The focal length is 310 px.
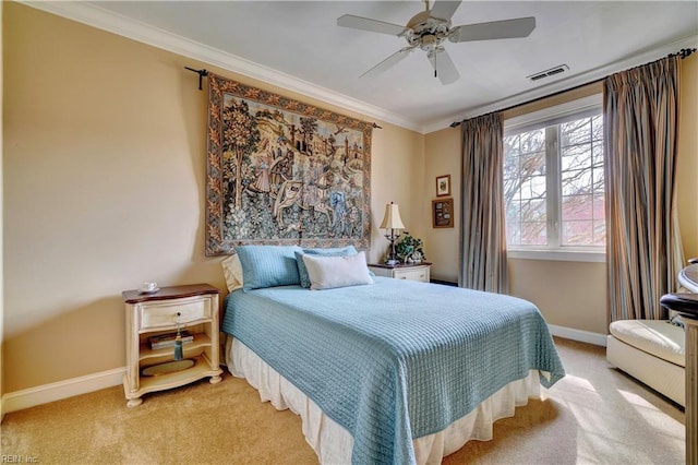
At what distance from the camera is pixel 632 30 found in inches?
94.1

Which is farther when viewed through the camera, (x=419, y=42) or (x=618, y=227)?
(x=618, y=227)

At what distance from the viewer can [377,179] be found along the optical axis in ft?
13.5

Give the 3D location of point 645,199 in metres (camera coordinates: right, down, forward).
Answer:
(2.58, -0.29, 2.71)

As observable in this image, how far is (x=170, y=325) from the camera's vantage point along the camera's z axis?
7.12ft

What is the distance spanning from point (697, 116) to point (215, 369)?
4386mm

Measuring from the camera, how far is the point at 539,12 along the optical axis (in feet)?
7.27

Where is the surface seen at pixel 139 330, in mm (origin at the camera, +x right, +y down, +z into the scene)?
(-1402, 652, 2074)

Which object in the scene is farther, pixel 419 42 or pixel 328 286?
pixel 328 286

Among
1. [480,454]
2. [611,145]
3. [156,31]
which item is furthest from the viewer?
[611,145]

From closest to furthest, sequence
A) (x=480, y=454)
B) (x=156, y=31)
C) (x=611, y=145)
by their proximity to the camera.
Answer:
(x=480, y=454), (x=156, y=31), (x=611, y=145)

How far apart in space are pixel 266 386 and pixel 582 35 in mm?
3558

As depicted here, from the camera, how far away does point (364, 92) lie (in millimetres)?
3543

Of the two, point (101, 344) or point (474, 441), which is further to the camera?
point (101, 344)

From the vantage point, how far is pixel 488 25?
1806 millimetres

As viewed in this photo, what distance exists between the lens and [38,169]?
6.77 feet

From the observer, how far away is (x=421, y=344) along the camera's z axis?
1386 mm

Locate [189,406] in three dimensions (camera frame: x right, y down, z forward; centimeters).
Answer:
(-104, 114, 203)

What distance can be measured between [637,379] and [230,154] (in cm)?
372

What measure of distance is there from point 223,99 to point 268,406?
8.21ft

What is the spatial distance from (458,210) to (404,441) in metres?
3.45

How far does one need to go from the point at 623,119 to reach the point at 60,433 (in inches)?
188

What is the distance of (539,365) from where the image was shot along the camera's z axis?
6.59 feet
